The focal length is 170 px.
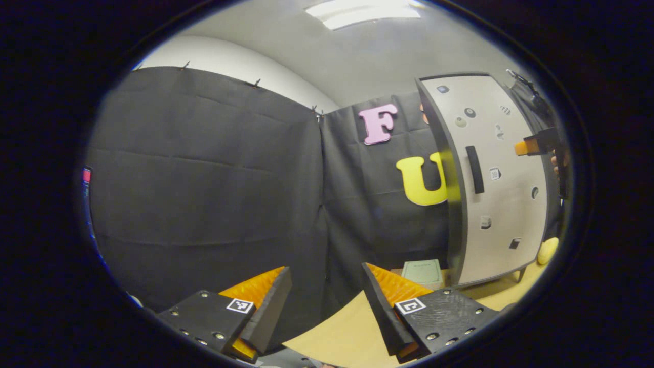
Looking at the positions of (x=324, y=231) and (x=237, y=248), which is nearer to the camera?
(x=237, y=248)

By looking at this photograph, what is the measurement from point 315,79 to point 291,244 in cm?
234.3

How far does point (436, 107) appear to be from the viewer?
397 mm

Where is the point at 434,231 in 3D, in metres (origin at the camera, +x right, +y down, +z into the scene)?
(0.573, 0.287, 0.703)

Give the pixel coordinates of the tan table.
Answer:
(336, 338)

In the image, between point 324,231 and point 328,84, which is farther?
point 328,84

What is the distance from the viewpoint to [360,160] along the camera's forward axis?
1027mm

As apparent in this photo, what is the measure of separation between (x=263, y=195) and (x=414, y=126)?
997 millimetres

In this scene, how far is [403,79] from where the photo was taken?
5.716 ft

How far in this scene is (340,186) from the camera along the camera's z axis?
1057mm

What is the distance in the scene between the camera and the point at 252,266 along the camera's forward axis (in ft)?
2.025

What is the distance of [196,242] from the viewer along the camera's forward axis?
459 mm

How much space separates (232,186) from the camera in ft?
2.140

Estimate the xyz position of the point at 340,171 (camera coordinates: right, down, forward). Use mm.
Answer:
(87, -91, 1082)

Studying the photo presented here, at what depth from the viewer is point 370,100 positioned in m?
1.083

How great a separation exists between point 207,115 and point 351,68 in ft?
6.512

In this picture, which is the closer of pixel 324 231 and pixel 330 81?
pixel 324 231

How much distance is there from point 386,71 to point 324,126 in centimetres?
155.3
